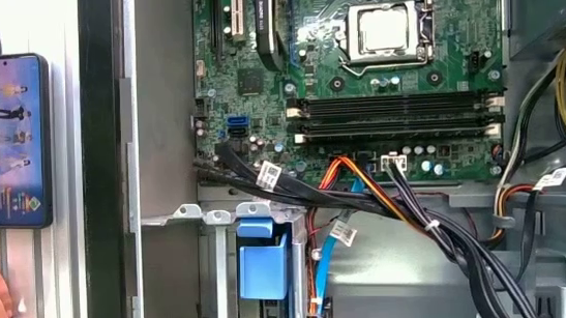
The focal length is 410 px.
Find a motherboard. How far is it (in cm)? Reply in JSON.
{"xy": [361, 54], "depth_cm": 32.2}
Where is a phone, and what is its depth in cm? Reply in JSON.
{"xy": [9, 83], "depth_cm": 38.7}
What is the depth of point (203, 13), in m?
0.347
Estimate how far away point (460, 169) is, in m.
0.316
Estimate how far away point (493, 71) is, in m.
0.309
